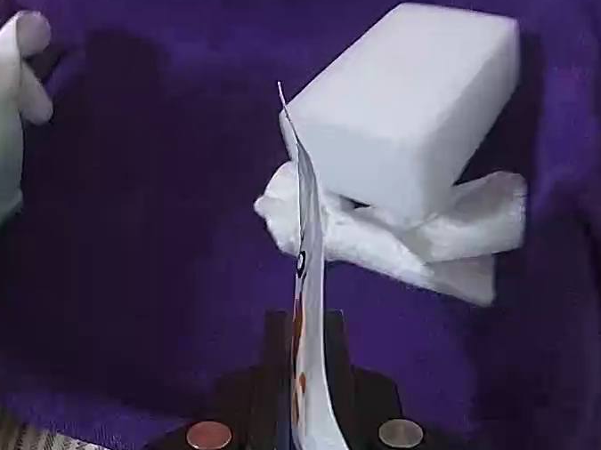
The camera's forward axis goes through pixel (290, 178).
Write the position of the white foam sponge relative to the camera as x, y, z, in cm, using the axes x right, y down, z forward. (2.7, -2.1, 15.6)
